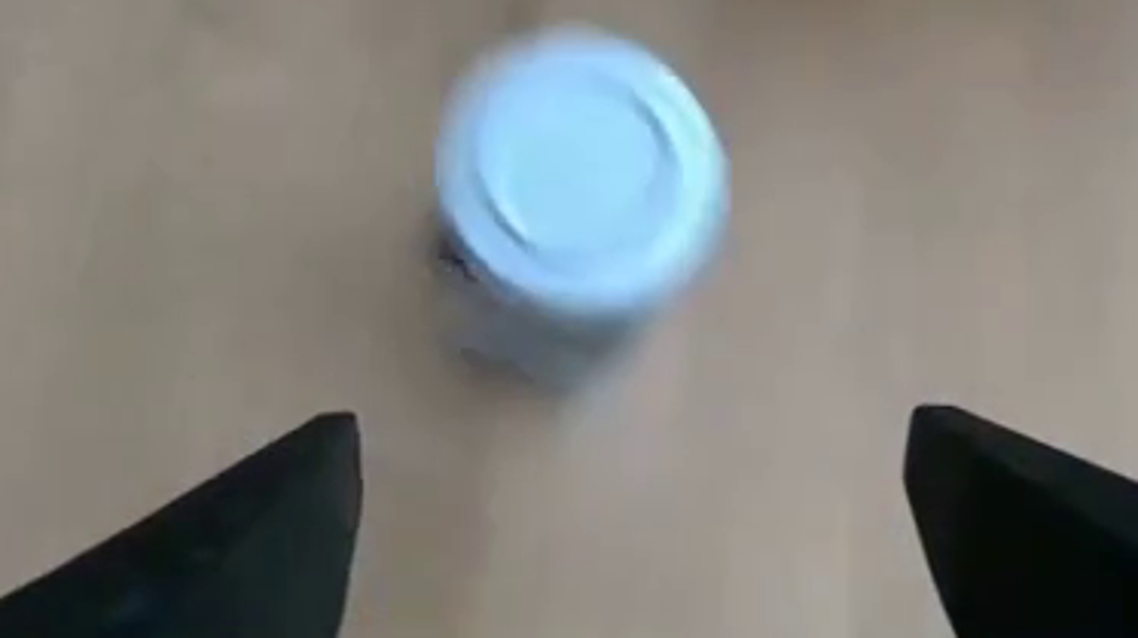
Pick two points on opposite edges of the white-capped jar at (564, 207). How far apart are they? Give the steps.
True size ≈ 4.6 cm
Endpoints: (441, 212), (728, 201)
Size in the image = sqrt((728 - 441)^2 + (212 - 201)^2) = 287 px
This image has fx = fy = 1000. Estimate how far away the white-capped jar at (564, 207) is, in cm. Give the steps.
Distance = focal length * true size / size in the image = 1000 * 4.6 / 287 = 16.0 cm
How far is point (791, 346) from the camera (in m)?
0.263
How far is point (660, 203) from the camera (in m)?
0.154
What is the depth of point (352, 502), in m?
0.103
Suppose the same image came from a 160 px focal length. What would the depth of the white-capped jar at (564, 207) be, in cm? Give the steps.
Distance = focal length * true size / size in the image = 160 * 4.6 / 287 = 2.6 cm
